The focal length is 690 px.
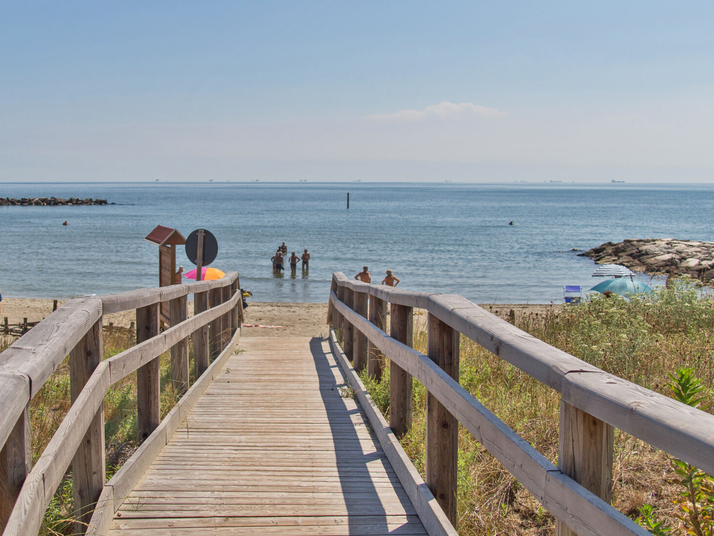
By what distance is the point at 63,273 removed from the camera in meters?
36.8

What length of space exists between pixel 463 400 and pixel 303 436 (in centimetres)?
243

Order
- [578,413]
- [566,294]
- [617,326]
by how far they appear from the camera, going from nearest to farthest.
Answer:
[578,413], [617,326], [566,294]

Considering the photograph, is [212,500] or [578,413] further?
[212,500]

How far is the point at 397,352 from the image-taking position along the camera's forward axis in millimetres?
4597

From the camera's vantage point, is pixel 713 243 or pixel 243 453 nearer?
pixel 243 453

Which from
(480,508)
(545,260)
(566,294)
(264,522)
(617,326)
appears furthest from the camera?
(545,260)

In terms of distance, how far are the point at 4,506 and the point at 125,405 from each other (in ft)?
16.8

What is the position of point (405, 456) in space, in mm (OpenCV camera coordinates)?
(279, 1148, 4347)

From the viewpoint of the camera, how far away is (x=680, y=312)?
1036cm

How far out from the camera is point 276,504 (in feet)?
12.8

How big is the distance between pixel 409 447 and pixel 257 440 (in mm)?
1098

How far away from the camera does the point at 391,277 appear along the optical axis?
20314 millimetres

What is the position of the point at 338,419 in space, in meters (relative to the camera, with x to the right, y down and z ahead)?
(-0.17, 1.27, 5.90)

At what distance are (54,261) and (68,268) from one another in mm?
4676

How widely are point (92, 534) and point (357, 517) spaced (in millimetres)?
1421

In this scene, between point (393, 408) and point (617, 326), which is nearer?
point (393, 408)

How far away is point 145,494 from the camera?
382cm

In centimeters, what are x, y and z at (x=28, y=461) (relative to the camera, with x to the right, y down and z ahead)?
(-103, 61, 208)

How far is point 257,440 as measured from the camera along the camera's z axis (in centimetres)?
508

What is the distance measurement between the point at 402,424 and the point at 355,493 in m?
1.04

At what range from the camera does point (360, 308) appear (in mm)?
7810

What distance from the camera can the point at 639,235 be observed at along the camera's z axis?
245 ft
